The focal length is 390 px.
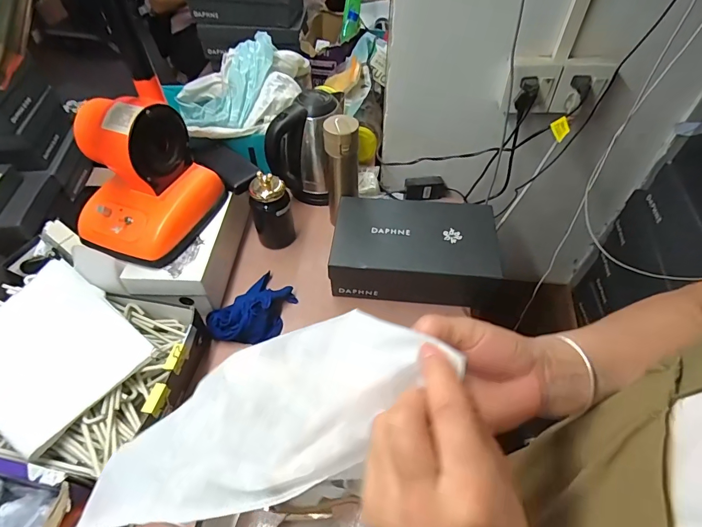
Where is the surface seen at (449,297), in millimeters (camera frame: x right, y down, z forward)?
(181, 63, 723)

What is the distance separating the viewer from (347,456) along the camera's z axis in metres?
0.227

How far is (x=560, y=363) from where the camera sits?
288 millimetres

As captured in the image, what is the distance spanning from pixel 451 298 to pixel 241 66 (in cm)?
64.0

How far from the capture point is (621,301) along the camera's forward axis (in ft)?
2.933

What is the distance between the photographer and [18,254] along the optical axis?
0.770 meters

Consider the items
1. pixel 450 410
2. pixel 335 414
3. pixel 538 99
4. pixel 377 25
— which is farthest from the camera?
pixel 377 25

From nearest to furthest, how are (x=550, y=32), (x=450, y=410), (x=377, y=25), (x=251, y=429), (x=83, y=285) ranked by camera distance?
(x=450, y=410)
(x=251, y=429)
(x=83, y=285)
(x=550, y=32)
(x=377, y=25)

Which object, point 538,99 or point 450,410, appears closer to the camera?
point 450,410

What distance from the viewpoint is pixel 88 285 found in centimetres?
62.2

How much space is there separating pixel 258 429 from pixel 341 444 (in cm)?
6.5

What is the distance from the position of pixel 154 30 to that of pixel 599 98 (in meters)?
1.828

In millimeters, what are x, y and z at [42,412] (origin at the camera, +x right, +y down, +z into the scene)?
(-415, 201, 531)

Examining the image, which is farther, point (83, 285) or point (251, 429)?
point (83, 285)

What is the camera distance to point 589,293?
42.49 inches

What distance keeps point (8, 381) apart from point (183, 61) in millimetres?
1748

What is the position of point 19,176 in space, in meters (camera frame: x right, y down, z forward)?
(-0.682, -0.179, 0.812)

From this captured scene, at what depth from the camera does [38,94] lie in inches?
32.62

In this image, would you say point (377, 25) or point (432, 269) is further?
point (377, 25)

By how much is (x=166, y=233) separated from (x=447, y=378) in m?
0.582

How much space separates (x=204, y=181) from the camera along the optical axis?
71.0cm

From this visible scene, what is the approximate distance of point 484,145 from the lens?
768 millimetres

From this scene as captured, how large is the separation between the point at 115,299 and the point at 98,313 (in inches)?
1.67
